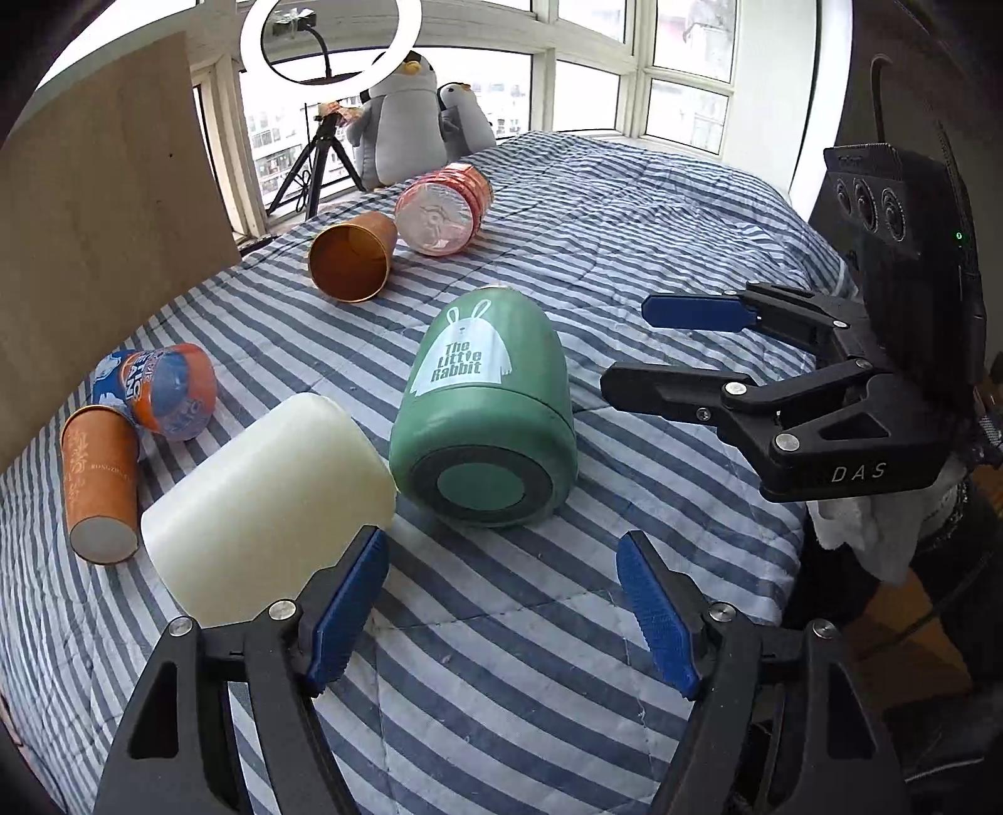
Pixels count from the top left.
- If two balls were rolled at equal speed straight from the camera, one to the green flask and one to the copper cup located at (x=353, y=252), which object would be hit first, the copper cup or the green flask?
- The green flask
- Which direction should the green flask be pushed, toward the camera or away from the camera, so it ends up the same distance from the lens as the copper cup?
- Away from the camera
